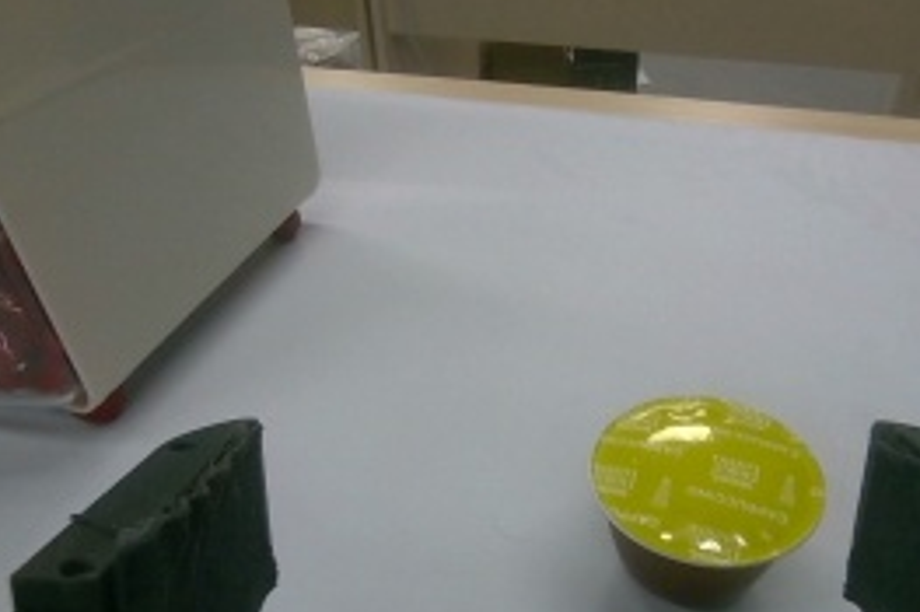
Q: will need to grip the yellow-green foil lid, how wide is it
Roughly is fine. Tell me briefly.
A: The yellow-green foil lid: about 5 cm.
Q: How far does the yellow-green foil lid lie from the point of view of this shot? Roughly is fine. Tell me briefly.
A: 17 cm or so.
